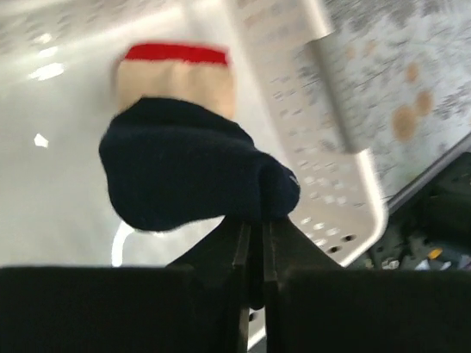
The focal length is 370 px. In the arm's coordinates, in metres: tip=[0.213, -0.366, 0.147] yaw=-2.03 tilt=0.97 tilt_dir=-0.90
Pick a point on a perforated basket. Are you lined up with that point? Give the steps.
Perforated basket: at (48, 65)
Where the gripper would land if it went straight down: (159, 171)
Error right in the picture: about -0.068 m
Error up in the picture: about 0.068 m
Picture right, in the arm's axes = (cos(yaw), sin(yaw)) = (cos(-2.03), sin(-2.03)) = (-0.443, -0.896)
Picture up, in the arm's axes = (-sin(yaw), cos(yaw)) = (0.896, -0.443)
Move = error right * picture right + error up * picture up = -0.068 * (-0.443, -0.896) + 0.068 * (0.896, -0.443) = (0.091, 0.031) m
New position = tip + move = (0.213, -0.366) + (0.091, 0.031) = (0.304, -0.335) m
Distance to move = sqrt(0.091^2 + 0.031^2) = 0.096 m
Lined up (within 0.02 m)? 0.096 >= 0.02, so no
